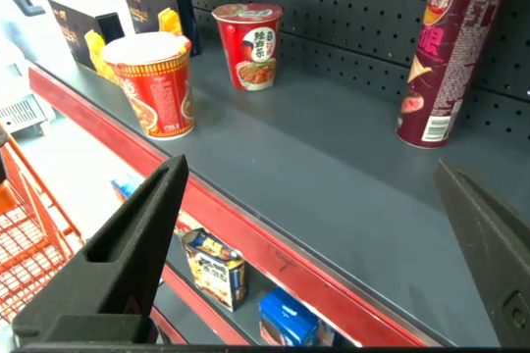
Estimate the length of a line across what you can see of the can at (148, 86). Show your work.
True span ≈ 13.1 cm
Edges: (146, 33), (150, 136)
Span in the image = √((150 - 146)² + (136 - 33)²) = 103 px
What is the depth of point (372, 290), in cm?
28.9
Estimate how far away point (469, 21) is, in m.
0.35
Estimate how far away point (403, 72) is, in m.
0.51
